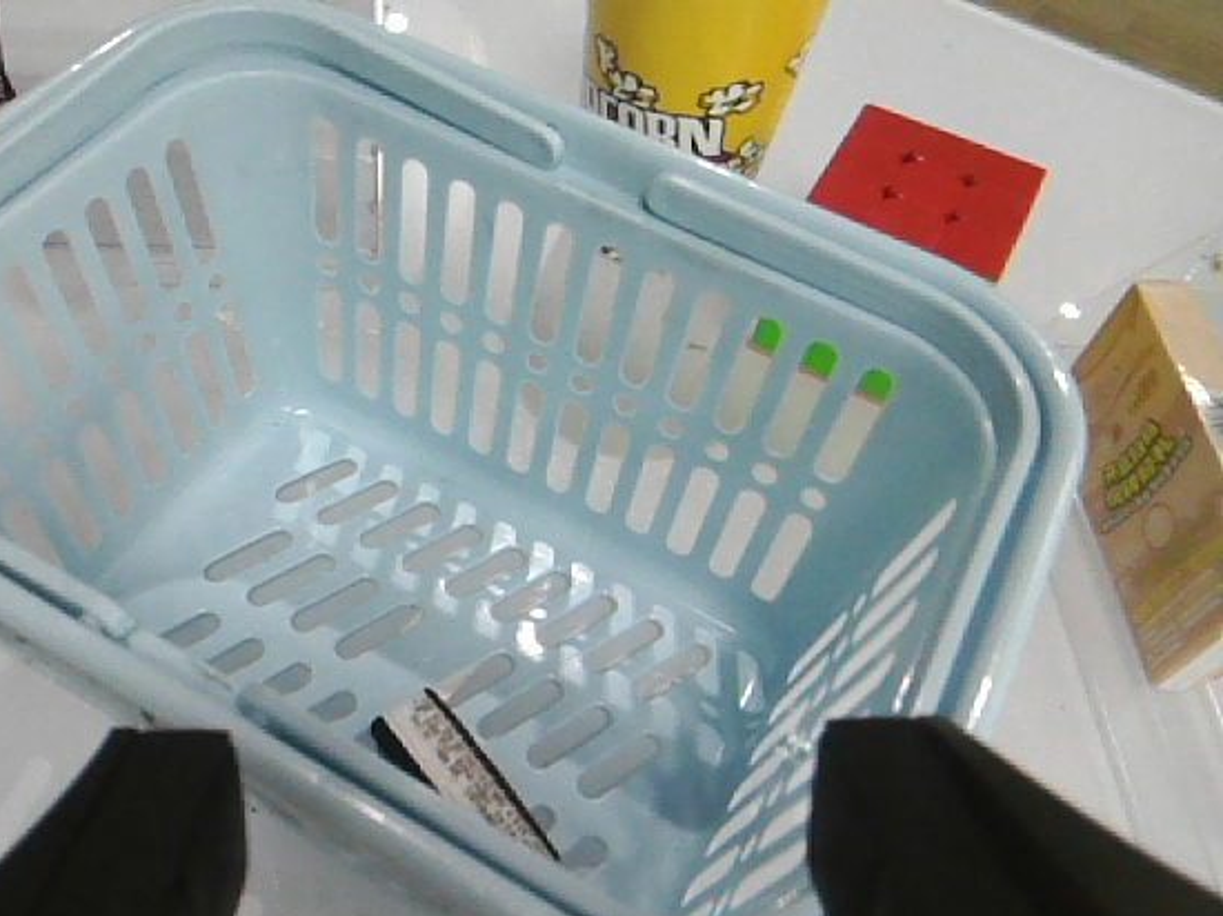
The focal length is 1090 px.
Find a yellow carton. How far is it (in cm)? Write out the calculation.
Position in the image: (1150, 367)
Edges: (1148, 283), (1148, 672)
Size in the image = 672 - 283 = 389 px
Real size ~ 16.4 cm
Distance = focal length * real size / size in the image = 1090 * 16.4 / 389 = 46.0 cm
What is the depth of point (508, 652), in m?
0.44
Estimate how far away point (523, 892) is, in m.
0.21
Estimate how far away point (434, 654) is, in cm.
43.6
